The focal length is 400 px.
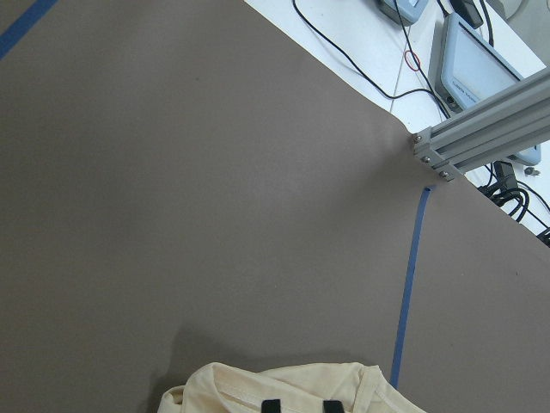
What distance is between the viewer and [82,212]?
0.27 meters

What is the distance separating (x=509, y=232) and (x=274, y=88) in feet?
1.25

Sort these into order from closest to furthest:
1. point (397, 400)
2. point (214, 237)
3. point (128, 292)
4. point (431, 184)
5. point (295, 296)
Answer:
point (128, 292) < point (214, 237) < point (295, 296) < point (397, 400) < point (431, 184)

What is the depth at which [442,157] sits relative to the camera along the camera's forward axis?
45.7cm

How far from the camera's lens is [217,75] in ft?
1.17

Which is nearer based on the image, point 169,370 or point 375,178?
point 169,370

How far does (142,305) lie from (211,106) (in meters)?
0.17

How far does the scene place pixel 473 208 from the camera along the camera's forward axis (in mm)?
509

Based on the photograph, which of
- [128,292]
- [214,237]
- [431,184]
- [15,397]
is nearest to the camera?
[15,397]

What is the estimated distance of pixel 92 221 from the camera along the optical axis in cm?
26.9

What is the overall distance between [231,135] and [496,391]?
395mm

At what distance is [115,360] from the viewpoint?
0.827ft

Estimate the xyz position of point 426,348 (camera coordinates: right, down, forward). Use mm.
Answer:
(151, 139, 398)

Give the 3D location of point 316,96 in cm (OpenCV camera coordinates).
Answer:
(4.3, -11.7, 41.6)

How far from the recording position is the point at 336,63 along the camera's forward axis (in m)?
0.61

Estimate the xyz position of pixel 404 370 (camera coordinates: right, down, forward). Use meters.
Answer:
(0.121, 0.151, 0.375)

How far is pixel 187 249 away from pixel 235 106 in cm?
13.9

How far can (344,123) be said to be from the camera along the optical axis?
16.80 inches

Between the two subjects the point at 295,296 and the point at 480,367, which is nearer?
the point at 295,296

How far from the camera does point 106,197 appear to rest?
0.28 meters

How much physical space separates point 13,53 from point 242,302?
0.24 meters

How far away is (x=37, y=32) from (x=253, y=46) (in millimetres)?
186

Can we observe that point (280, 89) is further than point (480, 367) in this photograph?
No
